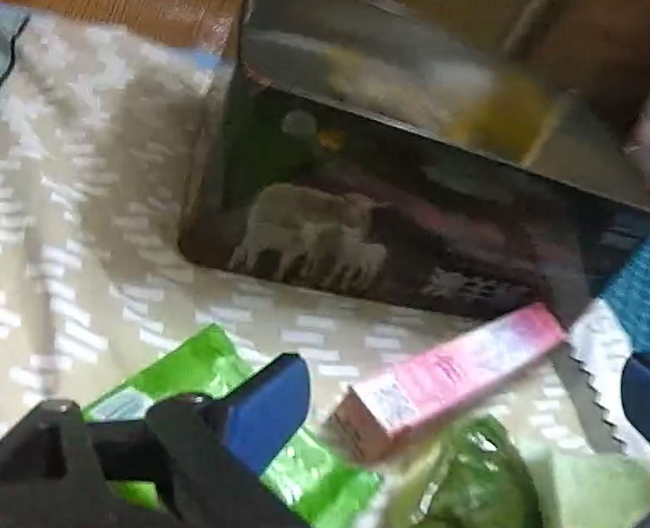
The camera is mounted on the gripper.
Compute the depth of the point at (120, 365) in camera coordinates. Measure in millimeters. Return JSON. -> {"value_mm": 185}
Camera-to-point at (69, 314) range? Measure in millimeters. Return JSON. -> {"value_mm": 187}
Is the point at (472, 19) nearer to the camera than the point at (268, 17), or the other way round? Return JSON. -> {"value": "point at (268, 17)"}
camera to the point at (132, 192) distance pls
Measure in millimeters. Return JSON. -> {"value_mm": 238}
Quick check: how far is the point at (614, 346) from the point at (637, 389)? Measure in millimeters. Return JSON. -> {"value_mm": 190}
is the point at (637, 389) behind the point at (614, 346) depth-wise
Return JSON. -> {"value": false}
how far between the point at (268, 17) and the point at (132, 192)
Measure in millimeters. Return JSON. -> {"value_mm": 86}
